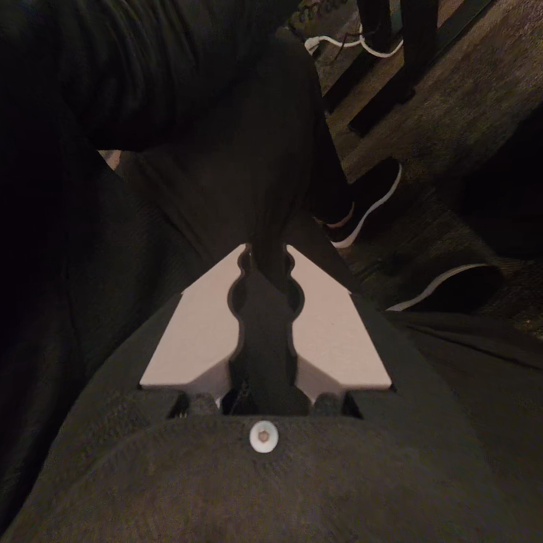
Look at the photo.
Say the depth of the surface at (480, 2). Use centimeters. Number only.
73.2
how far the surface at (410, 126) from the surface at (421, 232)
Use centimeters. Number only.
37.6
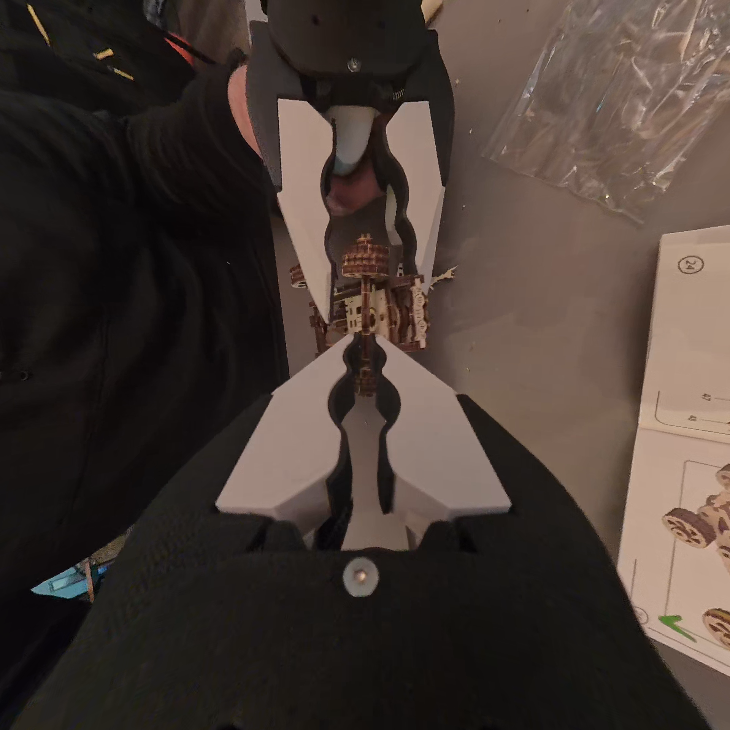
Say the depth of the surface at (403, 22). Use centimeters. Number only.
14.2
how far the surface at (230, 505) from the surface at (403, 22)
Use centimeters. Number only.
20.9
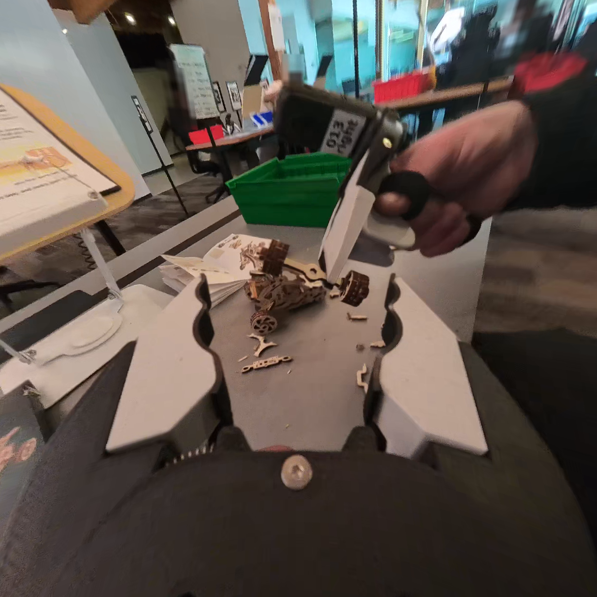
Say the depth of the surface at (575, 25). Use centimeters. Number only.
176.6
how far the surface at (575, 25) from the surface at (527, 238)
Use centimeters. Number only.
171.1
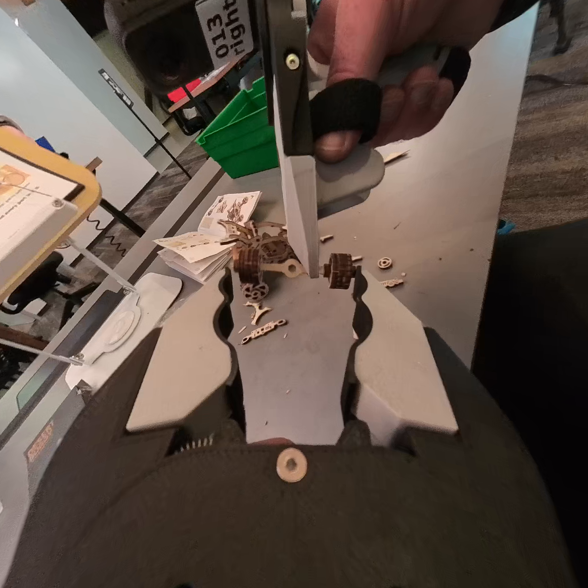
Say the depth of the surface at (450, 36). Use centimeters. Number only.
13.5
how far the surface at (388, 269) from the surface at (564, 420)
Use centimeters. Number only.
14.9
